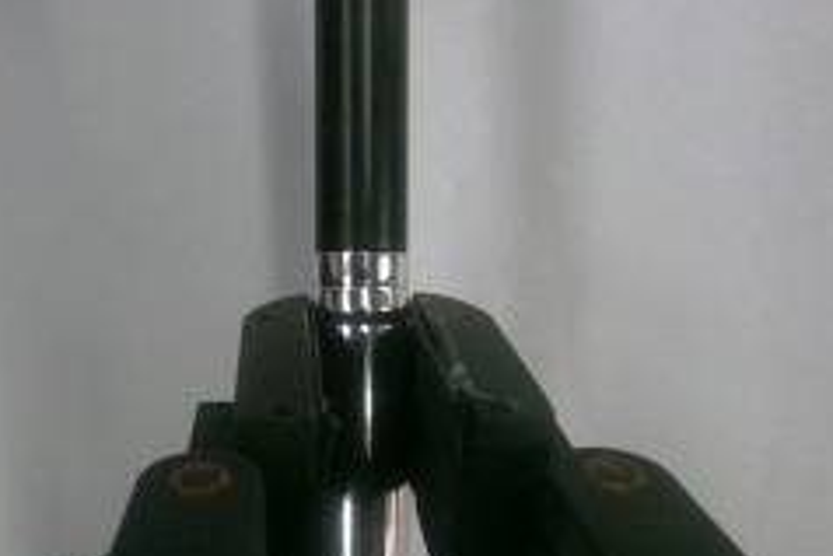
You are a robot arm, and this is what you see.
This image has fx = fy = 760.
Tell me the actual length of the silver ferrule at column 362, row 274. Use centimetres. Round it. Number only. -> 1
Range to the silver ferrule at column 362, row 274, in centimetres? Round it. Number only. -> 9
